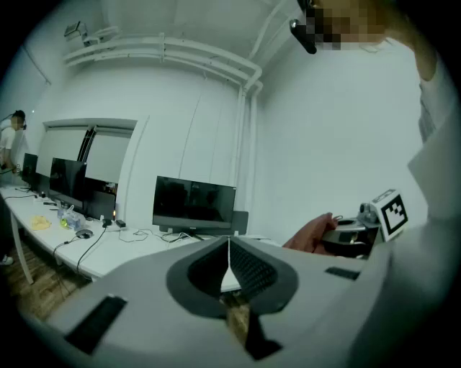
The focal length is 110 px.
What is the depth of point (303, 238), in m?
0.17
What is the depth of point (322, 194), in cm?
66.8
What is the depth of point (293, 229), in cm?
81.6
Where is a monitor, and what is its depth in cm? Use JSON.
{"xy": [192, 203], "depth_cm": 77.7}
